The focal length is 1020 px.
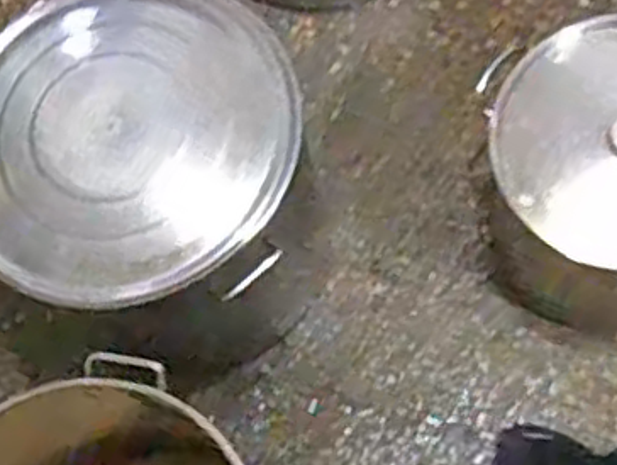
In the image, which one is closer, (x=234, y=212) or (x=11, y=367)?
(x=234, y=212)

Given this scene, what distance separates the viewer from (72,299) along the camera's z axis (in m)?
1.241

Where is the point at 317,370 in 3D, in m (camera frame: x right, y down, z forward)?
(0.015, 0.217, 1.598)

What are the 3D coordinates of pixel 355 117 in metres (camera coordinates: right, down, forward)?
(0.078, -0.190, 1.710)

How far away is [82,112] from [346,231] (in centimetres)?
51.9

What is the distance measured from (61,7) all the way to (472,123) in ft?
2.279

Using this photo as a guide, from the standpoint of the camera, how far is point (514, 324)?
1586 millimetres

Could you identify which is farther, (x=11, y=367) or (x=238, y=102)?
(x=11, y=367)

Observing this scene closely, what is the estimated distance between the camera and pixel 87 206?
1.260 meters

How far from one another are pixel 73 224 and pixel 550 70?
630 mm

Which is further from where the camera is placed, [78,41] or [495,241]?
[495,241]

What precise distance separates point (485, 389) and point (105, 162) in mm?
660

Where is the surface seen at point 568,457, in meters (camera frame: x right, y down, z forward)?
(0.383, 0.331, 1.492)

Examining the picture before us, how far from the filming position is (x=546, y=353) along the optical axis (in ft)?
5.122

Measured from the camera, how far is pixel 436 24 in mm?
1751

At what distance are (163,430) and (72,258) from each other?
421 mm

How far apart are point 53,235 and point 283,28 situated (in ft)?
2.519

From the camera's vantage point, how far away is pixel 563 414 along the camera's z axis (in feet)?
4.987

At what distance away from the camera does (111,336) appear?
160.8cm

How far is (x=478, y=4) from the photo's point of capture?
1.766 m

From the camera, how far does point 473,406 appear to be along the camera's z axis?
1.538 meters
